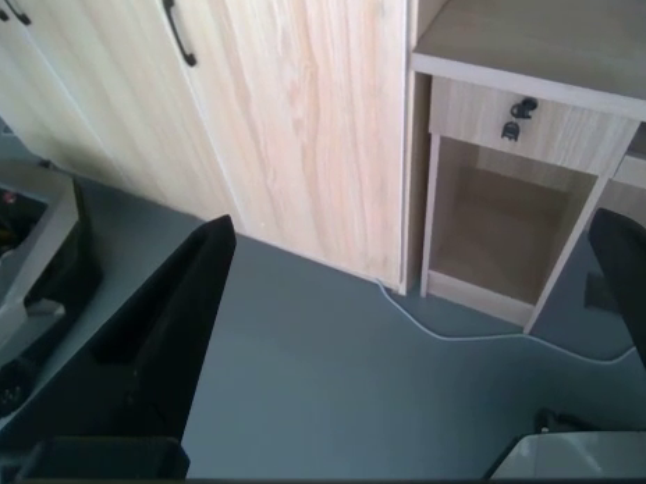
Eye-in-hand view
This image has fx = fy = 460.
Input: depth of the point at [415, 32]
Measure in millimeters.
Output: About 610 mm.
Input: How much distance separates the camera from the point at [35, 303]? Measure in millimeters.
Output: About 1050 mm.
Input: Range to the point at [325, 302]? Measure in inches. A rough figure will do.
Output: About 44 in.
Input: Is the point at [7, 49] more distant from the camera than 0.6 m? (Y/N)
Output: Y.
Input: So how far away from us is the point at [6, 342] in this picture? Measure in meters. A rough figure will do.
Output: About 1.00 m.
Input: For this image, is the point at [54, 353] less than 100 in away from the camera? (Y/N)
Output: Y.
